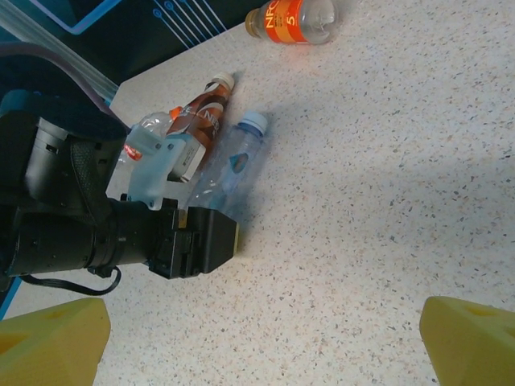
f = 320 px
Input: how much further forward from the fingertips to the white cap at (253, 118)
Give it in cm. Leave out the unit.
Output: 29.3
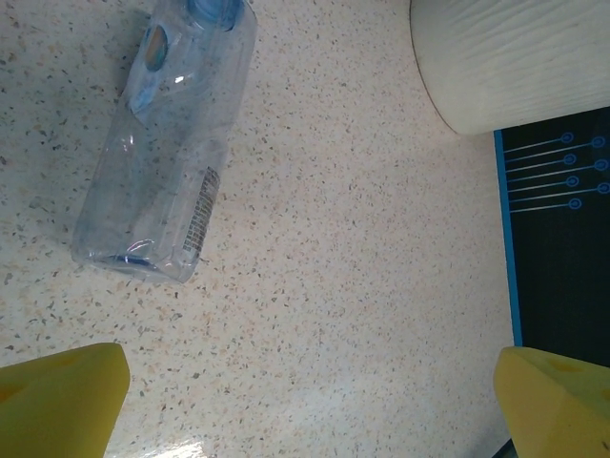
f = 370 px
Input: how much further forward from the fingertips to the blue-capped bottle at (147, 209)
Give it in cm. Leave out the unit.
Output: 11.7
